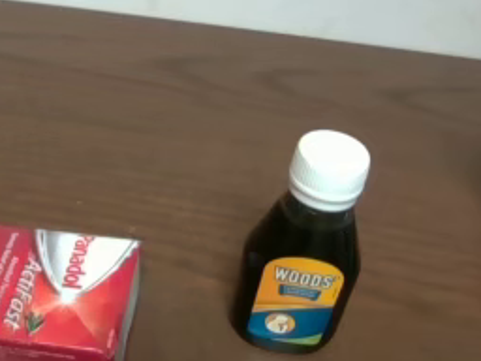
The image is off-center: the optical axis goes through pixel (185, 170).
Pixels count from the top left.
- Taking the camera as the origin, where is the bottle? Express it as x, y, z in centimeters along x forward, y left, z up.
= [26.3, -4.9, -4.0]
